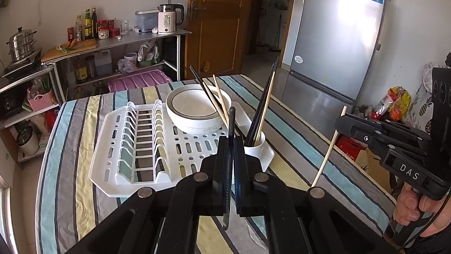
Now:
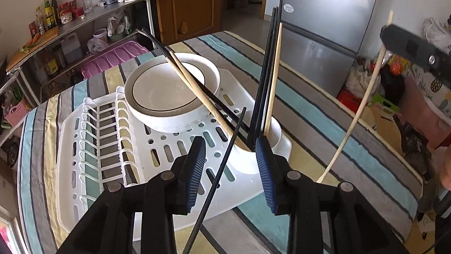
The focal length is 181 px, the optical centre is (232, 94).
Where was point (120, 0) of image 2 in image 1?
[154, 31]
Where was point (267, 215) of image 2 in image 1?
hidden
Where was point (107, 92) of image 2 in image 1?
[145, 103]
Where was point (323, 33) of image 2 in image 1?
[326, 83]
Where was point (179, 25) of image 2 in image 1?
[202, 63]
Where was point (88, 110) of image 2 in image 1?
[131, 111]
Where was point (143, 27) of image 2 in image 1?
[170, 59]
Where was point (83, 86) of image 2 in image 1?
[124, 94]
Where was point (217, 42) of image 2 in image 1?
[233, 82]
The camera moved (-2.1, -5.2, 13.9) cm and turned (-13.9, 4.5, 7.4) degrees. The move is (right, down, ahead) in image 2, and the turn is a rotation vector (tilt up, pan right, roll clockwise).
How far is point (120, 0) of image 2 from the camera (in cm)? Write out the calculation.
In image 1: (154, 31)
Lens distortion: too large to triangulate
Depth by eye ≈ 95.6 cm
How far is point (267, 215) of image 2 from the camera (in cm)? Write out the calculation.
In image 1: hidden, so can't triangulate
Depth by eye ≈ 19.9 cm
